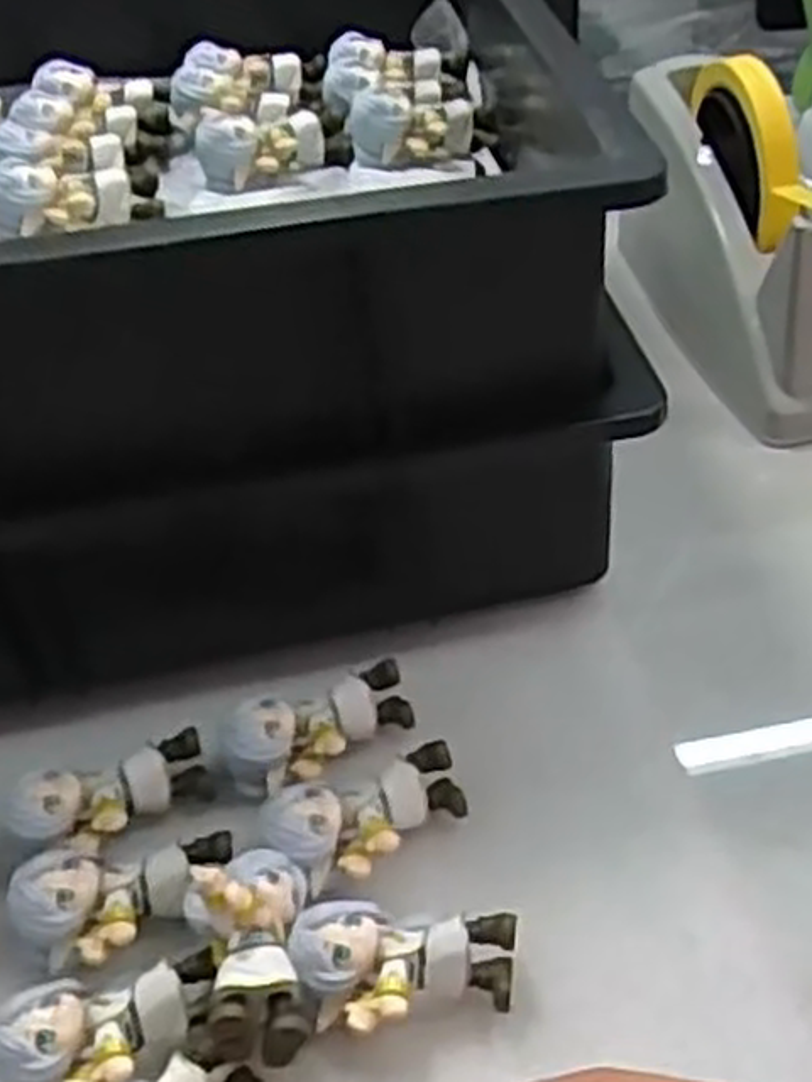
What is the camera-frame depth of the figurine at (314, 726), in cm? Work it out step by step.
Edge pixels: (216, 764), (407, 700)
Real size parallel to the image plane ≈ 6.8 cm
Apparent size = √((407 - 216)² + (764 - 700)²) = 201 px
Focal length ≈ 1250 px
Depth = focal length · real size / apparent size = 1250 · 6.8 / 201 = 42.3 cm
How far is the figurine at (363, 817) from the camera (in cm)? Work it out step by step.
Edge pixels: (267, 847), (457, 784)
Real size parallel to the image plane ≈ 6.3 cm
Apparent size = √((457 - 267)² + (847 - 784)²) = 200 px
Depth = focal length · real size / apparent size = 1250 · 6.3 / 200 = 39.4 cm
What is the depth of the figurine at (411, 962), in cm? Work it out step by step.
Edge pixels: (288, 952), (515, 952)
Real size parallel to the image plane ≈ 6.4 cm
Apparent size = 515 - 288 = 227 px
Depth = focal length · real size / apparent size = 1250 · 6.4 / 227 = 35.2 cm
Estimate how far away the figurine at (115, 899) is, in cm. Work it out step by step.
Edge pixels: (7, 884), (230, 859)
Real size parallel to the image plane ≈ 6.7 cm
Apparent size = √((230 - 7)² + (884 - 859)²) = 224 px
Depth = focal length · real size / apparent size = 1250 · 6.7 / 224 = 37.4 cm
